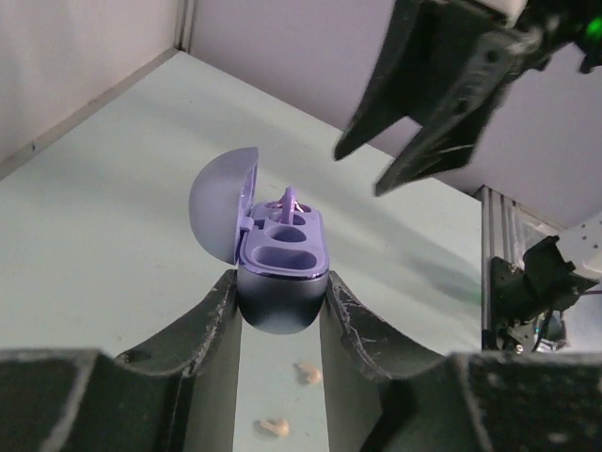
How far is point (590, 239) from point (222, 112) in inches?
24.08

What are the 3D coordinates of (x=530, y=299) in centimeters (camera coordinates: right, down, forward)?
(35.2, 11.3, 62.7)

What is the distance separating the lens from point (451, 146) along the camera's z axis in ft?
0.97

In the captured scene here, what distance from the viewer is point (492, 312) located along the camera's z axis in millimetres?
659

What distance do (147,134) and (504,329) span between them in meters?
0.65

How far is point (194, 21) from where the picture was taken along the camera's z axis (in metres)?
0.84

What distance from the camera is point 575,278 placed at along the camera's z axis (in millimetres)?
562

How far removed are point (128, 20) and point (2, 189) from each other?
0.35 metres

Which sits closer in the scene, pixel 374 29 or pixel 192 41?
pixel 374 29

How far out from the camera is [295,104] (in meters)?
0.90

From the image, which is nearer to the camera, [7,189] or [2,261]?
[2,261]

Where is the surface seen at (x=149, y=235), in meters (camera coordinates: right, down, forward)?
(-0.203, 0.013, 0.534)

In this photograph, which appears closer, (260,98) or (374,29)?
(374,29)

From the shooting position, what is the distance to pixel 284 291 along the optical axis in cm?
11.7

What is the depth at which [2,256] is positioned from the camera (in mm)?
451

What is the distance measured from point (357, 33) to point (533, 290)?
0.54m

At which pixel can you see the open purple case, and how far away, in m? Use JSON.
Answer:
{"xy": [285, 253], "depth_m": 0.121}

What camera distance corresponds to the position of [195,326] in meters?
0.09
